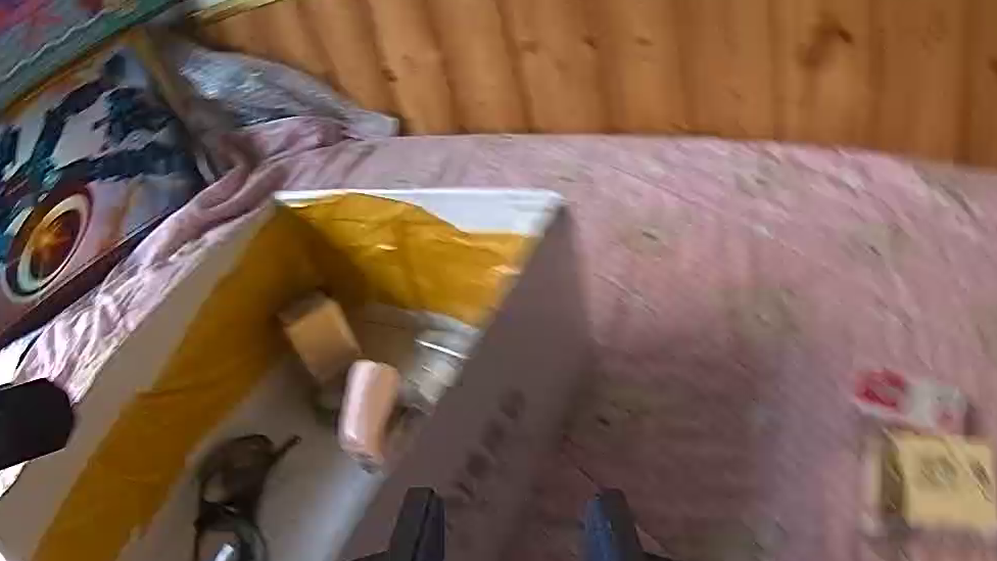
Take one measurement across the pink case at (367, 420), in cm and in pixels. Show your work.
Actual span ≈ 6.0 cm
Edge pixels: (359, 459), (379, 362)
Span in pixels = √((379 − 359)² + (459 − 362)²) = 99 px
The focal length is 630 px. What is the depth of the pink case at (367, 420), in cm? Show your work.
Distance from the camera = focal length × actual span ÷ span in pixels = 630 × 6.0 ÷ 99 = 38.2 cm
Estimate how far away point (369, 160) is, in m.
0.71
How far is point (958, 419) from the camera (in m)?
0.28
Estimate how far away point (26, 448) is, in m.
0.12
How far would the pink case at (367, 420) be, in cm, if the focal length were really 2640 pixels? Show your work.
Distance from the camera = focal length × actual span ÷ span in pixels = 2640 × 6.0 ÷ 99 = 160.0 cm
